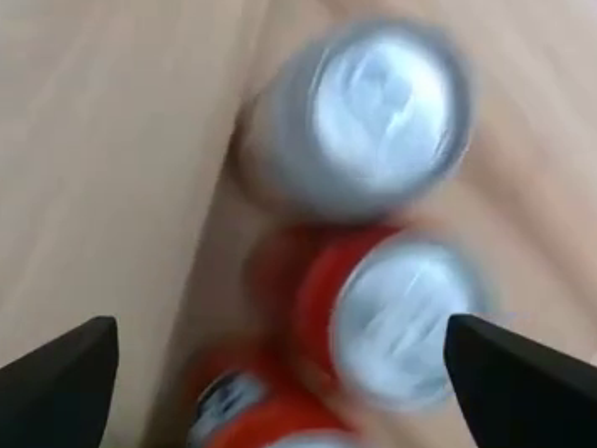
The way the red can seen at [386, 314] must go, vertically in the frame, to land at the silver can seen at [364, 113] is up.
To line up with the gripper, the red can seen at [386, 314] should be shifted sideways, as seen in the image, to the left.
In image coordinates, the gripper lies on the following side of the silver can seen at [364, 113]: left.
